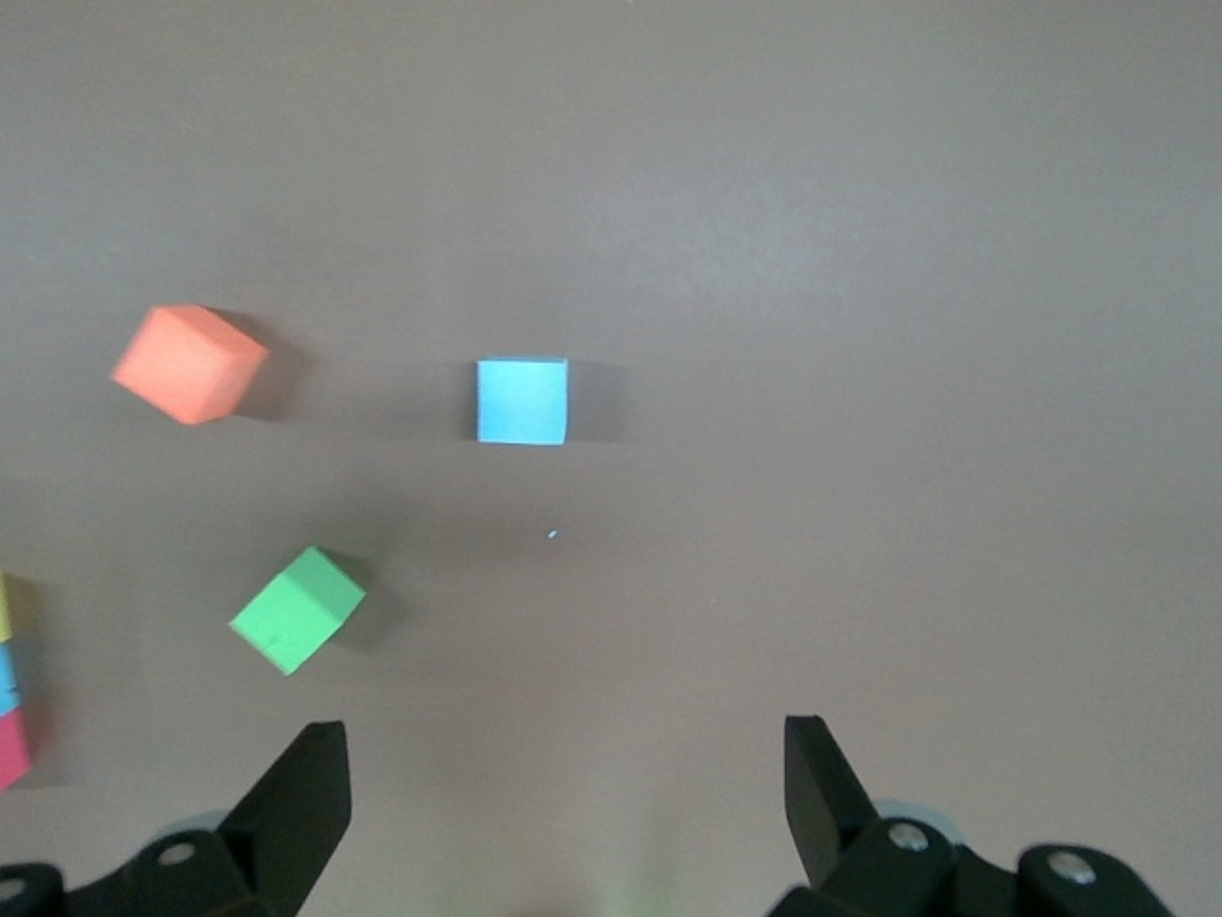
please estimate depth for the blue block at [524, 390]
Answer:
It's about 20.7 inches away.
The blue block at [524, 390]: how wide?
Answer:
That'd be about 2.5 inches.
